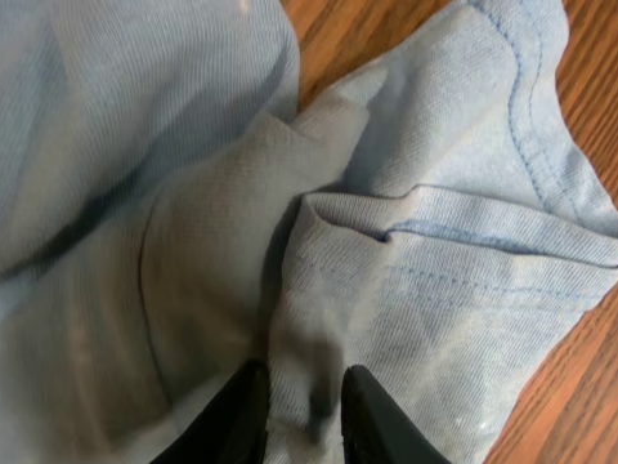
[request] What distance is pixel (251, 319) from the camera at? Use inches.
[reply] 3.5
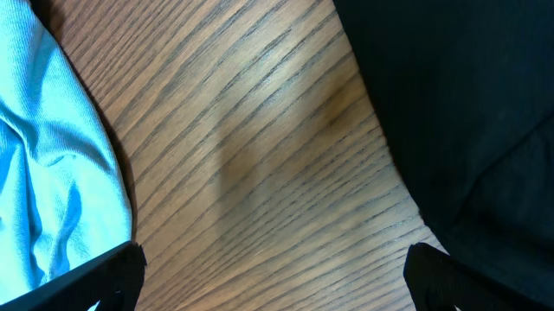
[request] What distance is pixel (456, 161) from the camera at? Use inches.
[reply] 5.5
